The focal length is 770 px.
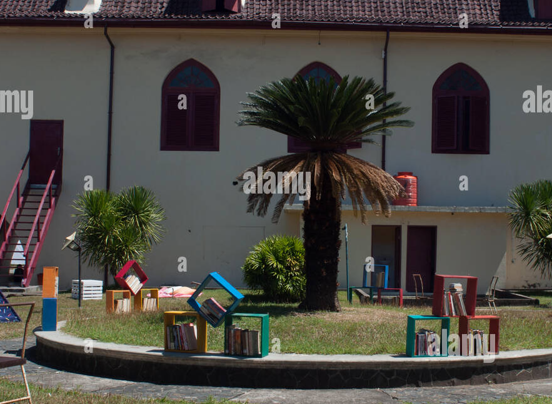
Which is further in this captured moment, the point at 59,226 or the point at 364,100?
the point at 59,226

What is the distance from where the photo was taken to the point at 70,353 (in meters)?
11.0

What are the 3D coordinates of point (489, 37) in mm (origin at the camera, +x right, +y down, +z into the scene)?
(6499, -4995, 23396)

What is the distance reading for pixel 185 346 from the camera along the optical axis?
10286 mm

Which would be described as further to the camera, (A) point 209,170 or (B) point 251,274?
(A) point 209,170

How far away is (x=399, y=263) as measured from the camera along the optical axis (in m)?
22.2

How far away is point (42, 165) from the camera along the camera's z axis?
2326cm

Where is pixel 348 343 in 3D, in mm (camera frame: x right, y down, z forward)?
(1045, 2035, 11025)

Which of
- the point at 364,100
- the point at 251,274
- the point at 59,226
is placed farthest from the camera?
the point at 59,226

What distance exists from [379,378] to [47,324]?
563cm

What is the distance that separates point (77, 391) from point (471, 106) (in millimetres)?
17361

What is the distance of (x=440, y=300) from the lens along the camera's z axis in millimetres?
10759

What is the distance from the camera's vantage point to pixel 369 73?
23.3 meters

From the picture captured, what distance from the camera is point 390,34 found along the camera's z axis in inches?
915

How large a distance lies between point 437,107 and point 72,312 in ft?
42.8

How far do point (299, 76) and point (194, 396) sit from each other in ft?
23.5

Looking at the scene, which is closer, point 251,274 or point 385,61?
point 251,274

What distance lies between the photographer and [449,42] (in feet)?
77.0

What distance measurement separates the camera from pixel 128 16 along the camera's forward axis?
22.7m

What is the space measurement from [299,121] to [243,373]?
17.5 feet

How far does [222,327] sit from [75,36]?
1346cm

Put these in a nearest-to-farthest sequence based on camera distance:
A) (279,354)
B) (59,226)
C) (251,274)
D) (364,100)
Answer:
(279,354), (364,100), (251,274), (59,226)

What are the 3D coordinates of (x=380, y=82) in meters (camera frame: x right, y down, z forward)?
(3.15, -3.62, 23.24)
